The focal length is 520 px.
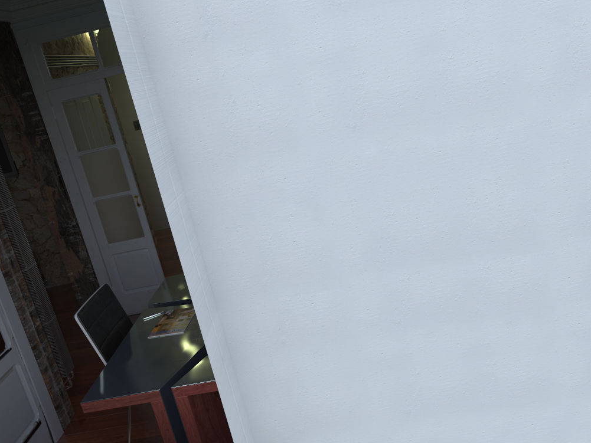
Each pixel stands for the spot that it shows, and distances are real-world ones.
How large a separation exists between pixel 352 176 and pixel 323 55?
0.37 m

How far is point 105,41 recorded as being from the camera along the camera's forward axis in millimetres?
4285

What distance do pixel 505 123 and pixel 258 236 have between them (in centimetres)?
83

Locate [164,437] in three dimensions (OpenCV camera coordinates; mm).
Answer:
(-631, 1039, 2583)

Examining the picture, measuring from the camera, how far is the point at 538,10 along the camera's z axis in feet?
4.69

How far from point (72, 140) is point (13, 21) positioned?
1.06 metres

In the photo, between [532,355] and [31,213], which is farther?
[31,213]

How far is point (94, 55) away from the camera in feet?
14.2

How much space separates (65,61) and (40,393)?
2.65 meters

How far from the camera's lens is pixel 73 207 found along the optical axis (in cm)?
474

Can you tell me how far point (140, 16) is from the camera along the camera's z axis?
1482 millimetres

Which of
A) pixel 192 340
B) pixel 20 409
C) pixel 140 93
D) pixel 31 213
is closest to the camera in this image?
pixel 140 93

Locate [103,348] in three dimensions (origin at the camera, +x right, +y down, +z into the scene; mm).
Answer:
(-1085, 713, 2995)

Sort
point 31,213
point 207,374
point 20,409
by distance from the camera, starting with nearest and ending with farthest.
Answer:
point 207,374 → point 20,409 → point 31,213

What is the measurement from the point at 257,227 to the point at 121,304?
376cm

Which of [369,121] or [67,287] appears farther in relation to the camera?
[67,287]

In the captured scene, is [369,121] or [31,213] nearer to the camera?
[369,121]

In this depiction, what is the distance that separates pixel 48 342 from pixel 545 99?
330cm

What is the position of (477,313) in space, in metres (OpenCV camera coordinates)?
(0.60, 0.30, 1.73)

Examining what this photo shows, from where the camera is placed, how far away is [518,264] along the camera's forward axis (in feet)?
5.47

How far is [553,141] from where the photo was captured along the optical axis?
5.06 ft

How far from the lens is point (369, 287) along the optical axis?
172cm

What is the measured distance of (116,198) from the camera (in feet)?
15.5
